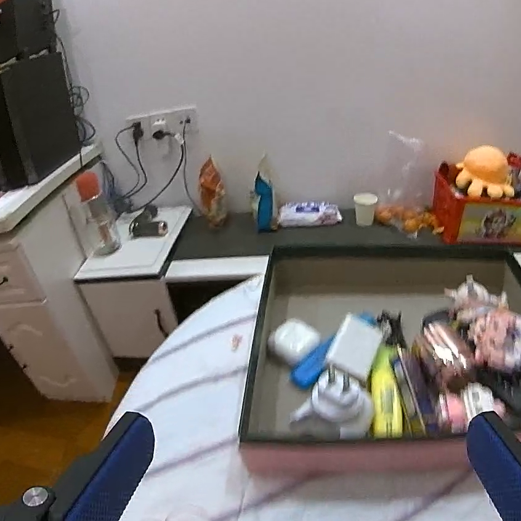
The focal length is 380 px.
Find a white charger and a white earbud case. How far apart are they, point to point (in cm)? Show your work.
White charger: pixel (352, 344), depth ≈ 32.5 cm
White earbud case: pixel (292, 339), depth ≈ 35.2 cm
Gap in the image plane ≈ 5.2 cm
Depth gap = 35.2 − 32.5 = 2.7 cm
Total distance = √(gap in the image plane² + depth gap²) = √(5.2² + 2.7²) = 5.9 cm
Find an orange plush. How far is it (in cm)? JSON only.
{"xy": [484, 168], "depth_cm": 98.3}
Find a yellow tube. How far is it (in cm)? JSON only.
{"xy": [385, 393], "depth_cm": 30.7}
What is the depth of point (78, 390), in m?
1.114
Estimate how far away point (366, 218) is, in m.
1.172
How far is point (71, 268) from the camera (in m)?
0.974
